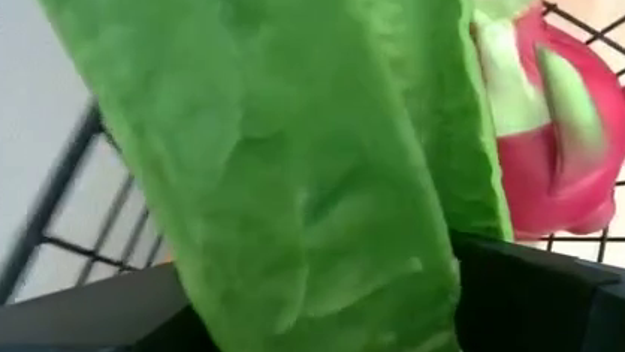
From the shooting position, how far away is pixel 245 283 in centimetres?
6.8

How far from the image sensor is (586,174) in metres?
0.175

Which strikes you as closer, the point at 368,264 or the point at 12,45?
the point at 368,264

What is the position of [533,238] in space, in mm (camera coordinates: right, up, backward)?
(88, -25, -191)

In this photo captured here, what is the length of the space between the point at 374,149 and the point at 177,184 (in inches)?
1.08

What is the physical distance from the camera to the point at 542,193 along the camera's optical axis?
178 mm

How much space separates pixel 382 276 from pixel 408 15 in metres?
0.052

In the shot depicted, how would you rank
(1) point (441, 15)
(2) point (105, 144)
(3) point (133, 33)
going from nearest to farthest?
(3) point (133, 33) < (1) point (441, 15) < (2) point (105, 144)

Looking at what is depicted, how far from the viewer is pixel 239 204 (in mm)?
66

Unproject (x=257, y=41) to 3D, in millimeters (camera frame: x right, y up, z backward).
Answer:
(-7, 17, -62)

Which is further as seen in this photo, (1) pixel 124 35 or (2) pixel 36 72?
(2) pixel 36 72

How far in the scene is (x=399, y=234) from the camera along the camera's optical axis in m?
0.073

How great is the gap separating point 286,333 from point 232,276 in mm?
12

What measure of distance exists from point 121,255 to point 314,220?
19.3 cm

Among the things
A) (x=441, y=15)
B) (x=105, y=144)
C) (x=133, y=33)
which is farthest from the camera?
(x=105, y=144)

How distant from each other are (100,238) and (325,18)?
207 mm

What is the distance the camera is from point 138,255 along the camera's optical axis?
0.778ft

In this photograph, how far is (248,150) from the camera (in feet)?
0.213

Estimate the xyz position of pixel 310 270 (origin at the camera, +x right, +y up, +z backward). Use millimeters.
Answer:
(0, -14, -70)

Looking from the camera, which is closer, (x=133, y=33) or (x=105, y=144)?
(x=133, y=33)

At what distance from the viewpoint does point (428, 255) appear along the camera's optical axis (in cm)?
7.6

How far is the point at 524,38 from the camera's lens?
0.164m
